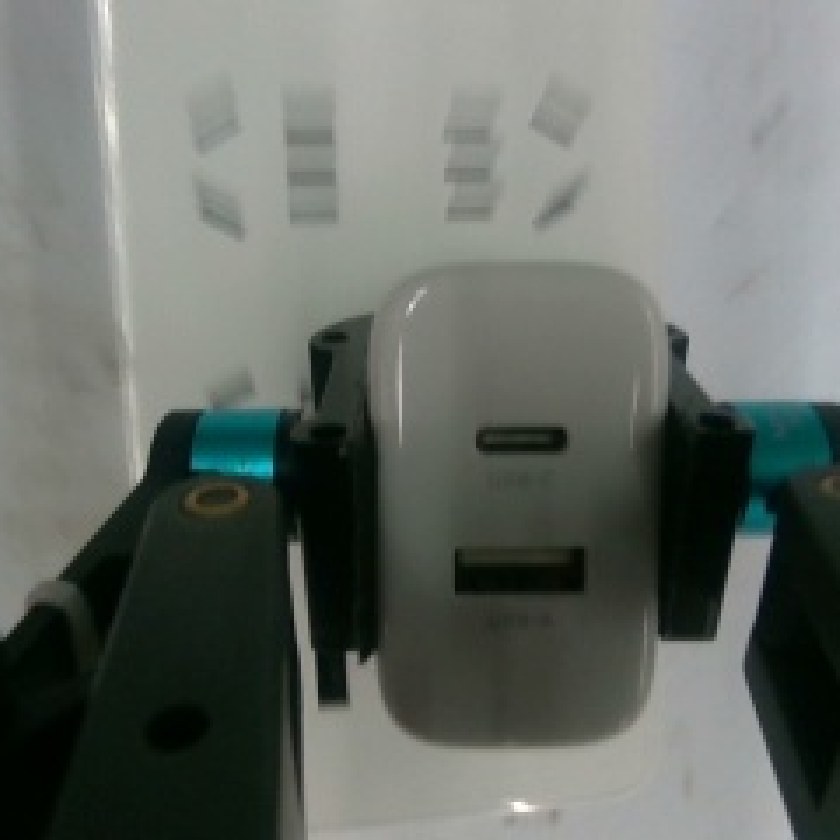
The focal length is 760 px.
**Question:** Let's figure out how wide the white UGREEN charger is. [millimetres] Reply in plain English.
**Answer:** It measures about 33 mm.

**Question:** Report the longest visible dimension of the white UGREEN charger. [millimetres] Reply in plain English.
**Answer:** Maybe 59 mm.

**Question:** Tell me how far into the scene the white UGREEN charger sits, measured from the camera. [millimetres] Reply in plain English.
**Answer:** Roughly 88 mm.

